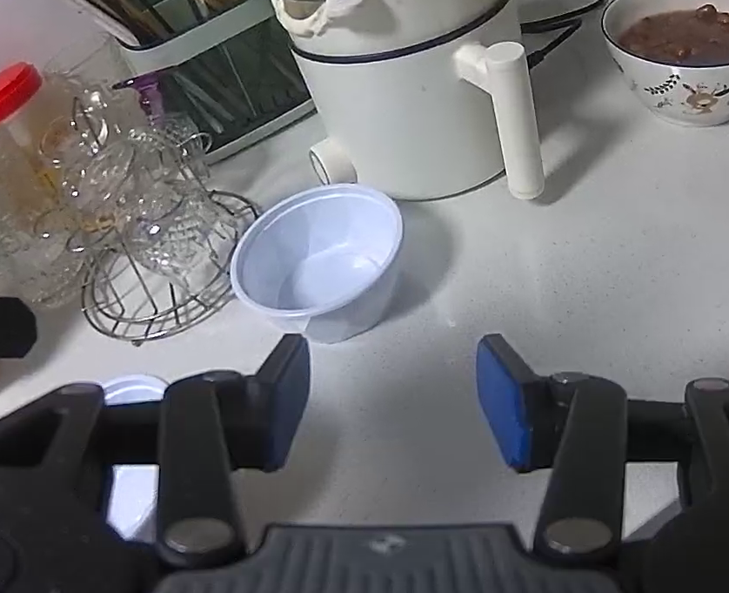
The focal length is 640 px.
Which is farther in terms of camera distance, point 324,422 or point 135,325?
point 135,325

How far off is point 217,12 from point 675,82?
37.9cm

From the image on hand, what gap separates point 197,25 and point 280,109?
0.395 ft

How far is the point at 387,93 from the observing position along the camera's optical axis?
399 millimetres

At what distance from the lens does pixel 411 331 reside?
401mm

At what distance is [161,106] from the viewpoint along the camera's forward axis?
49.8 cm

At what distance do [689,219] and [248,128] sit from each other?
15.72 inches

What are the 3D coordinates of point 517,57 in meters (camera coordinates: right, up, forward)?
(0.087, 0.134, 0.339)

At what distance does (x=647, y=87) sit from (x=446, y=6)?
0.167 m

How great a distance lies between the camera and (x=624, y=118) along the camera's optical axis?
47.0 centimetres

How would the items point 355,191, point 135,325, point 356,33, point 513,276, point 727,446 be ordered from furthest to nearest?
point 135,325 → point 355,191 → point 513,276 → point 356,33 → point 727,446

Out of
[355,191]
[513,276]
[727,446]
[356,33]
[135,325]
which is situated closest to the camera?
[727,446]

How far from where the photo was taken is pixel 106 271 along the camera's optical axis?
0.535m

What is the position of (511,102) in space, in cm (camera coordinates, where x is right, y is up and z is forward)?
(8.8, 11.4, 36.2)

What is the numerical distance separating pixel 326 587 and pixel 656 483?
0.253 meters

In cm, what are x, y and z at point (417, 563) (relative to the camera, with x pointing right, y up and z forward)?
(0.5, -2.5, 5.6)

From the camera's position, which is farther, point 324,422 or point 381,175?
point 381,175

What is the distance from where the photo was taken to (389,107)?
0.408 metres

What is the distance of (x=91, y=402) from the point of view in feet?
0.293

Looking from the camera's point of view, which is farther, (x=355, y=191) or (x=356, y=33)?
(x=355, y=191)

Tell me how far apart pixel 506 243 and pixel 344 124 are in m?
0.141

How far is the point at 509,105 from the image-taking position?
364 millimetres

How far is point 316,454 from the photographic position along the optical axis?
0.363 m
